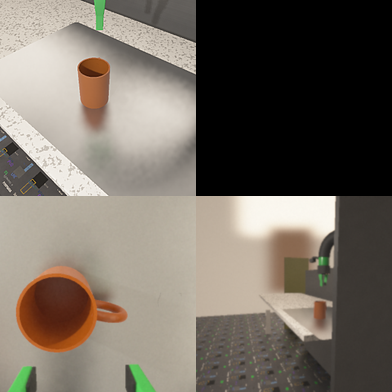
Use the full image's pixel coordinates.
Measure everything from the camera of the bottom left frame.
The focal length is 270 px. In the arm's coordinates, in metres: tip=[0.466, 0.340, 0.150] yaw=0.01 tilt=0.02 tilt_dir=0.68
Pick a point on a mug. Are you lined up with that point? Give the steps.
Mug: pixel (61, 310)
Where the gripper would land: (76, 305)
Offset right in the image: about -0.019 m
Offset up in the image: about -0.006 m
Image right, in the arm's axes = (cos(yaw), sin(yaw)) = (cos(0.01), sin(0.01)) = (1.000, 0.010)
Image up, in the arm's axes = (-sin(yaw), cos(yaw)) = (-0.010, 1.000)
Move = offset right * image right + offset up * image up = -0.019 * (1.000, 0.010) + (-0.006) * (-0.010, 1.000) = (-0.019, -0.006) m
Target = tip + move = (0.466, 0.340) + (-0.019, -0.006) = (0.447, 0.334) m
Length of the move = sqrt((-0.019)^2 + (-0.006)^2) = 0.01992 m
Lined up (within 0.02 m)? 0.01992 < 0.02, so yes
